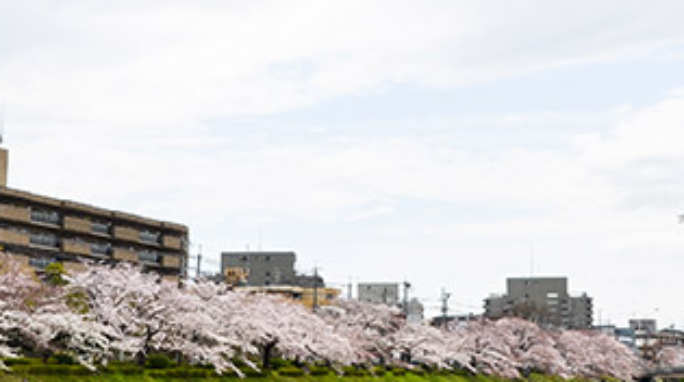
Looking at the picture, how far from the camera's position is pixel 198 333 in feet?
187

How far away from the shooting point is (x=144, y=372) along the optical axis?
163 ft

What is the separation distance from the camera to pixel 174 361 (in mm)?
58081

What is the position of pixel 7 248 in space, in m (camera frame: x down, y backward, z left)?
(4.90, -75.46, 28.35)

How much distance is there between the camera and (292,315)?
70.1 meters

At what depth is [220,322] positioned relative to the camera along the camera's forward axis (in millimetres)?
59283

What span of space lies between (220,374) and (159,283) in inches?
355

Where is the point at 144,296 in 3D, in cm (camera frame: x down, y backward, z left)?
(667, -5642, 1250)

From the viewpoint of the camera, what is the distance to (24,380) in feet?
137

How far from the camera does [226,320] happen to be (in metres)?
60.1

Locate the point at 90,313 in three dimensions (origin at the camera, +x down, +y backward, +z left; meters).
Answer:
(7.14, -51.79, 14.66)

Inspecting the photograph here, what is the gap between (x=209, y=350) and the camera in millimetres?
55440

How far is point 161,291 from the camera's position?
2299 inches
